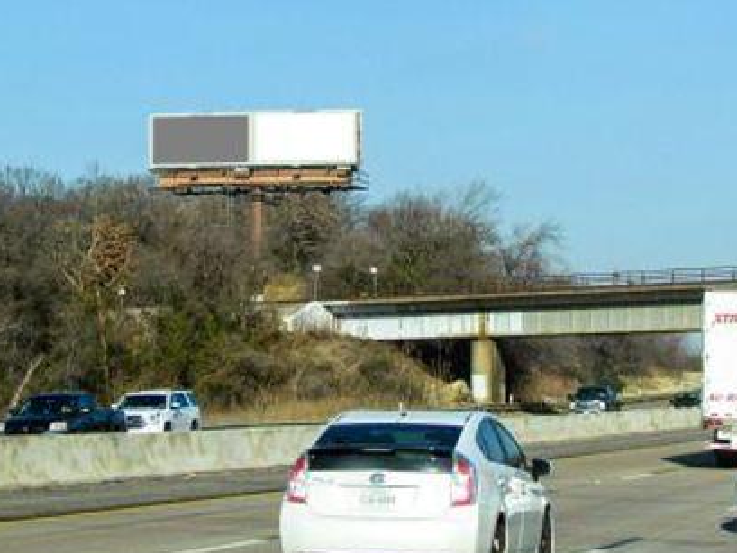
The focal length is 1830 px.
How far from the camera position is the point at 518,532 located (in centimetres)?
1628

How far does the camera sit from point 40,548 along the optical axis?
2016cm

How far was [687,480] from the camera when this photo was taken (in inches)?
1457

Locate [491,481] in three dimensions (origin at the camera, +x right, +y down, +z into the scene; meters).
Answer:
(1.04, 1.75, 15.51)

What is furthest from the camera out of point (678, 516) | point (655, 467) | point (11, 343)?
point (11, 343)

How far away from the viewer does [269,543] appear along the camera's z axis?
69.2ft

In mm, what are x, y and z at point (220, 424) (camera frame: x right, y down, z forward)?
(-6062, 6069, 75207)

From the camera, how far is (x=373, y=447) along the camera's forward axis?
15336 millimetres

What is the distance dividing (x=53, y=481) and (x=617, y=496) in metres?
10.2

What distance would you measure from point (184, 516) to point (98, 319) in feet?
176

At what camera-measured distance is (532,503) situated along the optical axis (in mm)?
16826

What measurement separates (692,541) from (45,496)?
12254 millimetres

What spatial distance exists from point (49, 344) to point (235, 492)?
48.2 meters

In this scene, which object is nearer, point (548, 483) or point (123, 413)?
point (548, 483)

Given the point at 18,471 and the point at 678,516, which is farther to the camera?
the point at 18,471

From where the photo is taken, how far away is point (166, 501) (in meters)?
29.2

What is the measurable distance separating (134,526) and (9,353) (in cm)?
5316

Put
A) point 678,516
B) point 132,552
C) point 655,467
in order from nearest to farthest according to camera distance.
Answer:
point 132,552 → point 678,516 → point 655,467

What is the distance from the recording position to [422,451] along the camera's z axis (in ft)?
49.8

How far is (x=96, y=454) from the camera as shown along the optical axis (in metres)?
35.1

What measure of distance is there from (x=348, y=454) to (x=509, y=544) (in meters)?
1.75

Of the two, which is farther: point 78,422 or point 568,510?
point 78,422

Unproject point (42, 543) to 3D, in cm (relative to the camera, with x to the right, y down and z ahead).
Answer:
(-371, 303, 2090)
